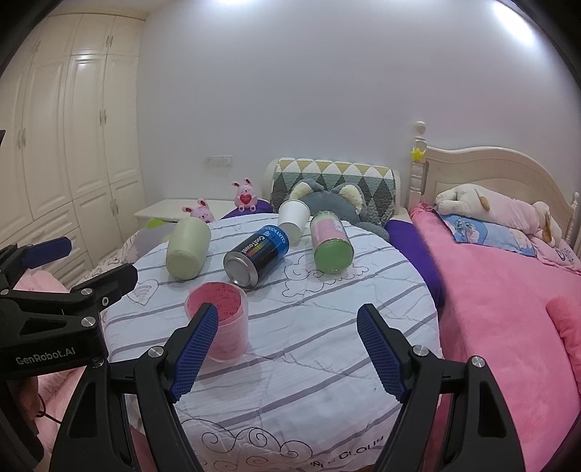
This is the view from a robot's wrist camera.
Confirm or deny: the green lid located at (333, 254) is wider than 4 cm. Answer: Yes
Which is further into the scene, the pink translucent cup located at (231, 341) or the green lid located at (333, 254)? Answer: The green lid
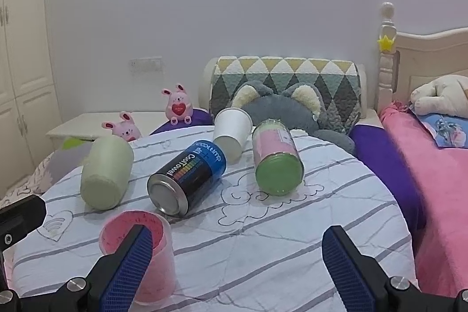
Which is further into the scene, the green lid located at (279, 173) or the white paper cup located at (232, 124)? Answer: The white paper cup
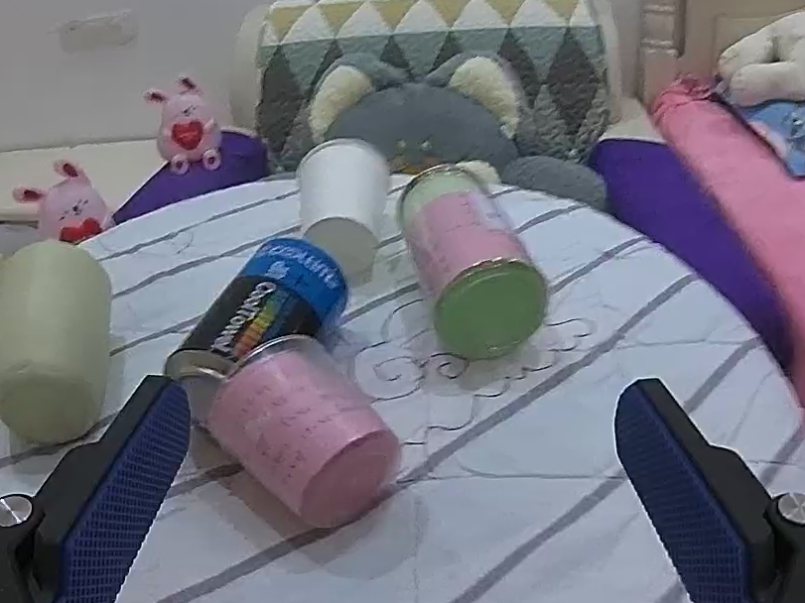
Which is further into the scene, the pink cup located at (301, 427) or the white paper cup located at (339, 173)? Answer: The white paper cup
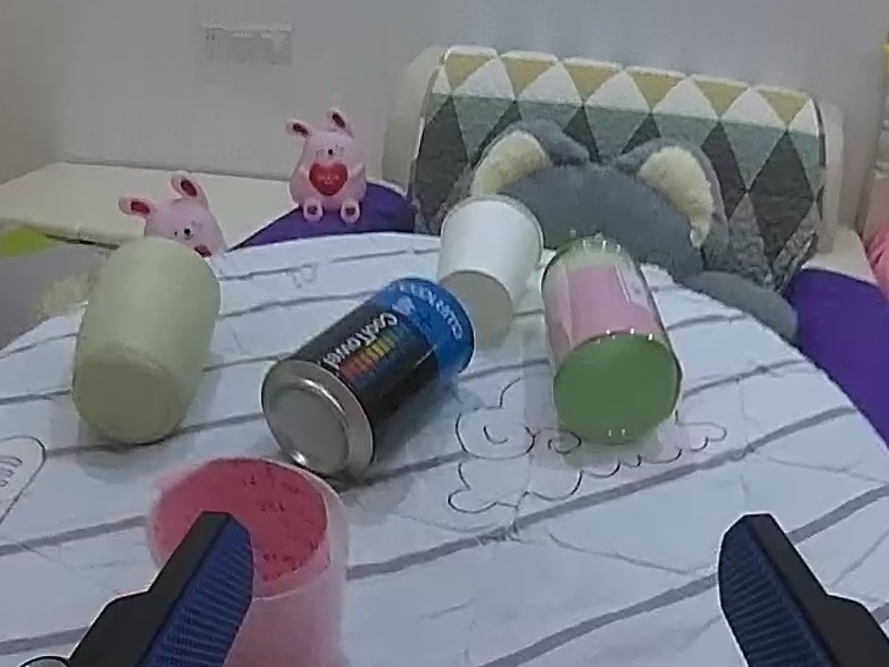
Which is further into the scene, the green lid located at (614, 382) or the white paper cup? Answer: The white paper cup
